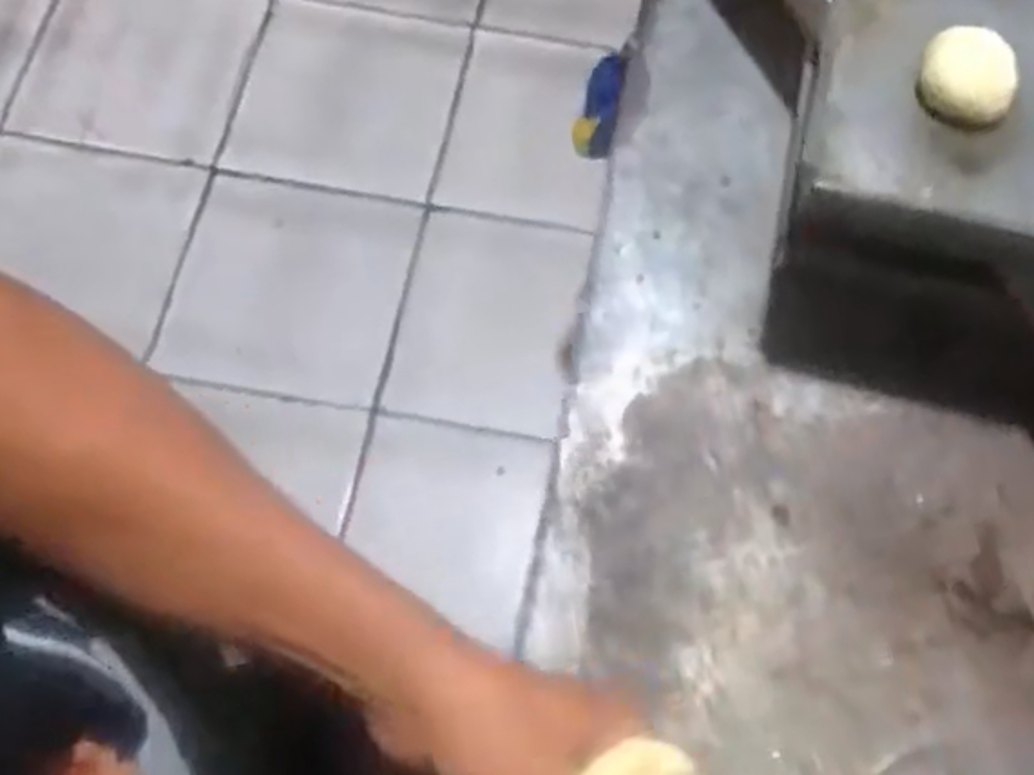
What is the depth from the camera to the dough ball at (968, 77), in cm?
64.6
